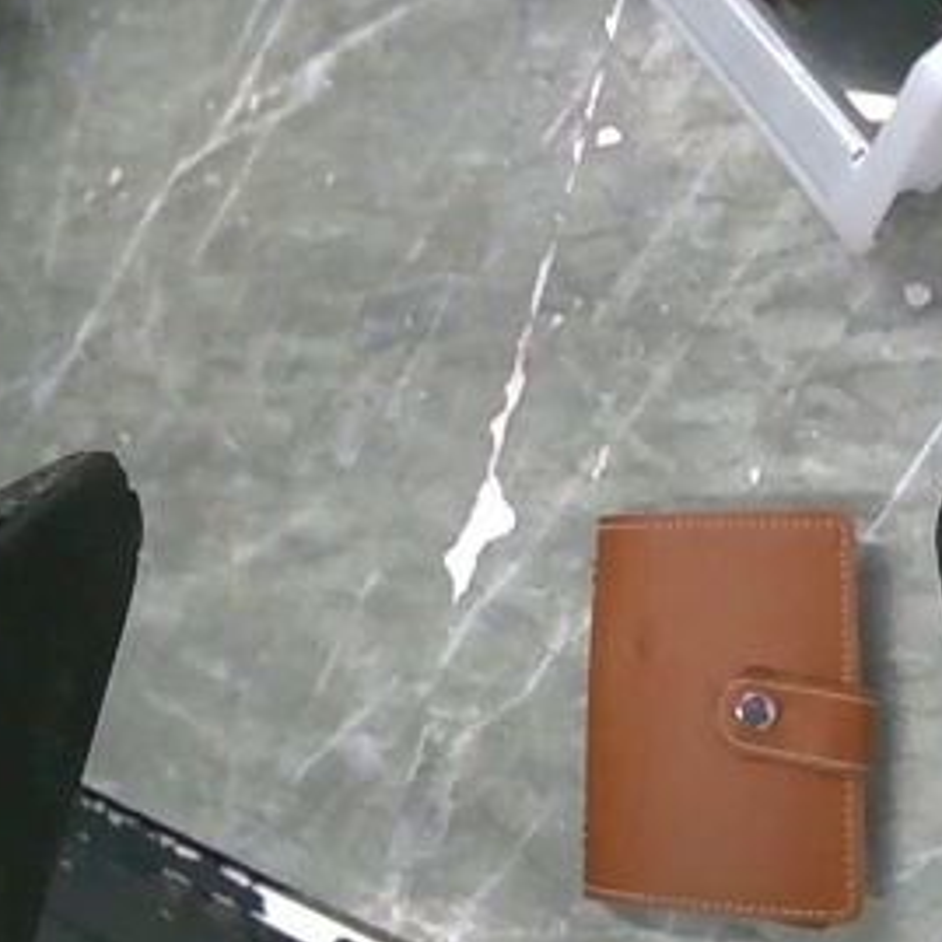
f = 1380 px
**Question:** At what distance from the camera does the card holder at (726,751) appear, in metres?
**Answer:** 0.364 metres from the camera.

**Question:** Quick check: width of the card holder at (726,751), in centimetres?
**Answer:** 8.0 centimetres or so.

